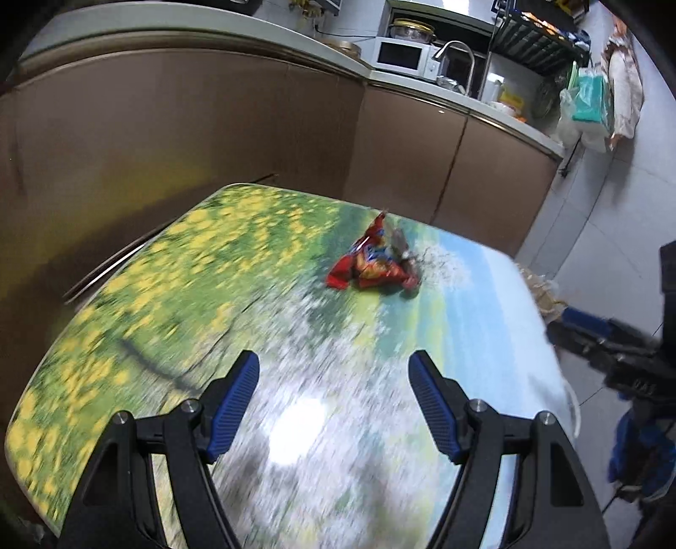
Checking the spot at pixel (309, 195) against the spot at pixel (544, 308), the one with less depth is the spot at pixel (309, 195).
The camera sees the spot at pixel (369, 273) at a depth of 10.7 in.
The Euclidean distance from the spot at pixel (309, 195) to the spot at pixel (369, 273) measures 9.9 in.
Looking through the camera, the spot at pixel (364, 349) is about 9.0 in away.
